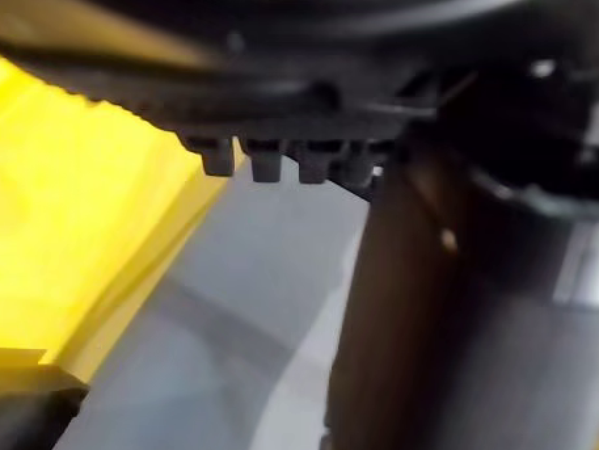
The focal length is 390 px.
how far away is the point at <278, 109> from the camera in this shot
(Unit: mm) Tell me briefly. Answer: Depth: 58 mm.
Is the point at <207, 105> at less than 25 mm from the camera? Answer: no
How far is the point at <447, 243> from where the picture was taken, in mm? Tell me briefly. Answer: 48 mm or so.
